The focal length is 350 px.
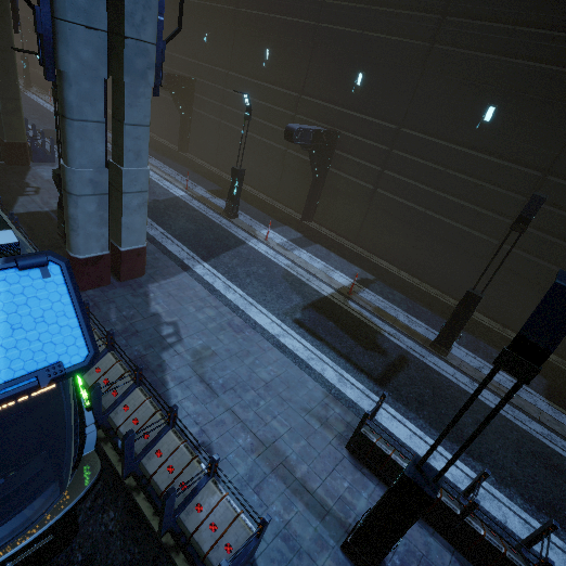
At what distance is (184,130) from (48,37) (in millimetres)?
18931

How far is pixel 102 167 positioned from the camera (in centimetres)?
868

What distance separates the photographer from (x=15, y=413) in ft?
17.7

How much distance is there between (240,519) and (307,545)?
152 cm

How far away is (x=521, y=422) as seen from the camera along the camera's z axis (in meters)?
10.2

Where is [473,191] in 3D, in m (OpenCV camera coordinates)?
(7.80, -3.76, 14.33)

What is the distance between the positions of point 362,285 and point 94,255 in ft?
33.4

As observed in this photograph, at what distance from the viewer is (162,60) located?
341 inches

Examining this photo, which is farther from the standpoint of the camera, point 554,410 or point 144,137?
point 554,410

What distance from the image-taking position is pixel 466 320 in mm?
11172

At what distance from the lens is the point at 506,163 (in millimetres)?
13411

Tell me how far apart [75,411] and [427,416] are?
8.48m

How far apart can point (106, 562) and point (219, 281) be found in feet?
26.7

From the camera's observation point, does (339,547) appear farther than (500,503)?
No

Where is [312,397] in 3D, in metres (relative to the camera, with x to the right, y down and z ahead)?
(0.77, 2.95, 8.99)

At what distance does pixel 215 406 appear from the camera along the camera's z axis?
8027 millimetres

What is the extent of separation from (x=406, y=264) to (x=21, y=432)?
52.3ft

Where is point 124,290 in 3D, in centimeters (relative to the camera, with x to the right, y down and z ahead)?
(-492, 21, 1067)

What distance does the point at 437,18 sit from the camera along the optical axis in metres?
13.6

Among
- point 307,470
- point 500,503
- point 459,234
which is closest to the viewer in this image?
point 307,470

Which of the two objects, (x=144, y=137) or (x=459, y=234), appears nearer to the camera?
(x=144, y=137)

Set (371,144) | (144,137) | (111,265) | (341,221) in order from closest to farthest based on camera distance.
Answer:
1. (144,137)
2. (111,265)
3. (371,144)
4. (341,221)

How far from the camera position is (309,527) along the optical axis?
6390 mm
